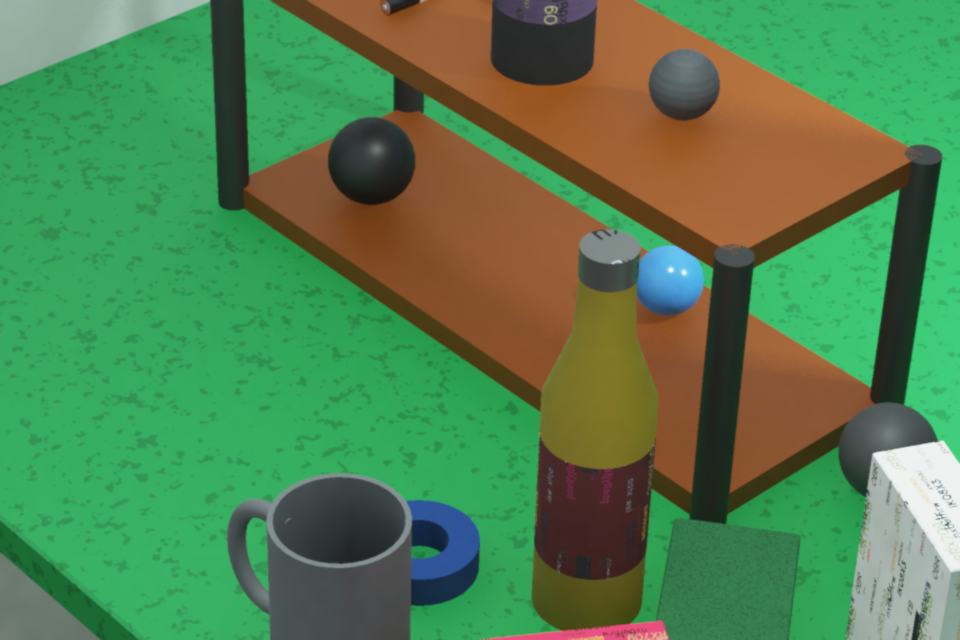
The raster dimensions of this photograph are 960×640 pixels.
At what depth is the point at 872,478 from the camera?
1222 millimetres

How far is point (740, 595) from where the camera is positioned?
1361 mm

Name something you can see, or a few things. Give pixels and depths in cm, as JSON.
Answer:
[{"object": "mug", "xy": [331, 535], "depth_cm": 133.4}, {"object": "bottle", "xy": [596, 451], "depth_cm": 130.3}]

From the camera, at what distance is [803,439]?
1493mm

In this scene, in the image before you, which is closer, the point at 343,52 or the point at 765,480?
the point at 765,480

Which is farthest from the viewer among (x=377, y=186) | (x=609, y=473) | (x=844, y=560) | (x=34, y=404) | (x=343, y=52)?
(x=343, y=52)

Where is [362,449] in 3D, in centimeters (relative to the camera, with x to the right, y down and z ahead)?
(-6.8, 7.5, 150.0)

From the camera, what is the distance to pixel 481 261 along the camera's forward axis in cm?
163.1

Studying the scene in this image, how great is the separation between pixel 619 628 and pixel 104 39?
0.772m

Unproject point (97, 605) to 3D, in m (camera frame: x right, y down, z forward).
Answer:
(-0.206, 0.154, 1.392)

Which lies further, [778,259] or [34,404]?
[778,259]

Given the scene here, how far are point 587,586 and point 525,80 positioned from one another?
0.994 ft

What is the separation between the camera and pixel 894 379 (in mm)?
1506

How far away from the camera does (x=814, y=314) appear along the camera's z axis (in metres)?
1.620

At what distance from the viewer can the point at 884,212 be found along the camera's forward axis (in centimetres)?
171.6

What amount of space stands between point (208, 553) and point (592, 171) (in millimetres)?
297

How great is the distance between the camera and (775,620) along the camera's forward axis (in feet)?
4.415

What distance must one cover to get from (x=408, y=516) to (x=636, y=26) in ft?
1.276
